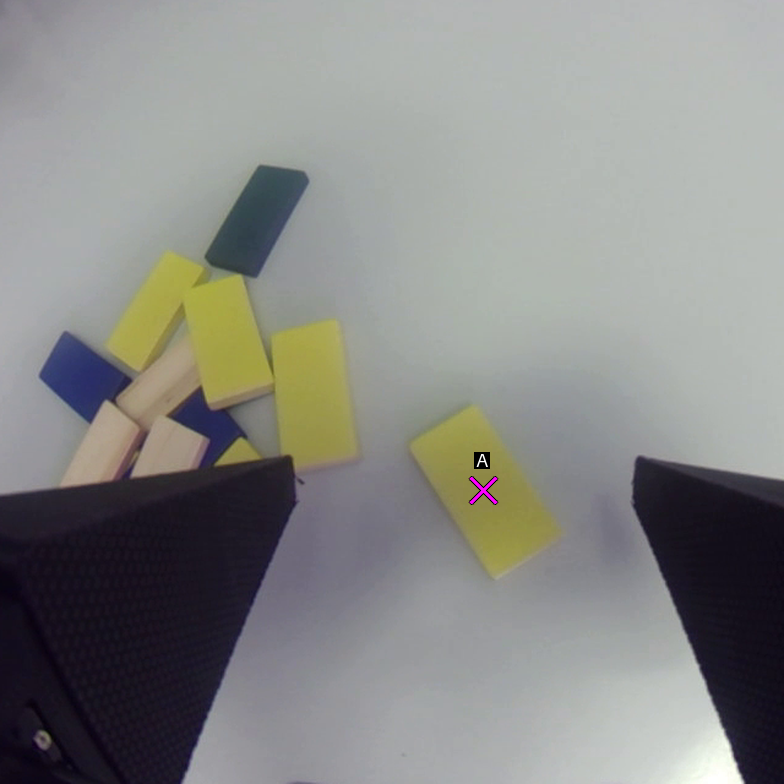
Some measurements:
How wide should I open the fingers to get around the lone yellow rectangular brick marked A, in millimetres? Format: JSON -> {"estimate_mm": 22}
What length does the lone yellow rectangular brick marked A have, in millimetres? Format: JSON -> {"estimate_mm": 42}
